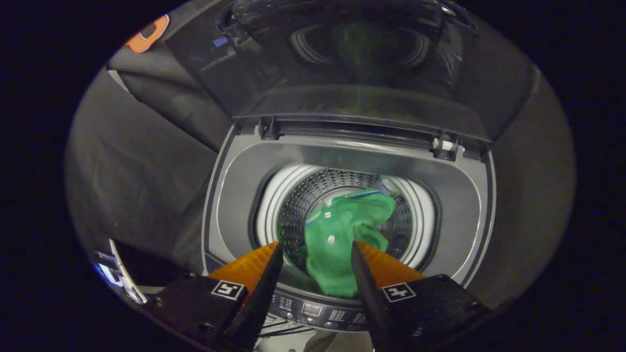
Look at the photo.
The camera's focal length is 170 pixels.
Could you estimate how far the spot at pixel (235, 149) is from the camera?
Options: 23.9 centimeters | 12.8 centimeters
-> 23.9 centimeters
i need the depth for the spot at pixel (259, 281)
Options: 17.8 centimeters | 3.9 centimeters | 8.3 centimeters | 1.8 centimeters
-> 8.3 centimeters
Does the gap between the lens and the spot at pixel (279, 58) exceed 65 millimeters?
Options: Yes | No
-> Yes
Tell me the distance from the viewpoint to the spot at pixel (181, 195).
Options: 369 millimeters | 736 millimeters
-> 736 millimeters
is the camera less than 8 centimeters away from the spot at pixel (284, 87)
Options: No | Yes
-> No
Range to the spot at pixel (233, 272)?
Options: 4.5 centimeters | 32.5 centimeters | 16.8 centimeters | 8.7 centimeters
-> 8.7 centimeters
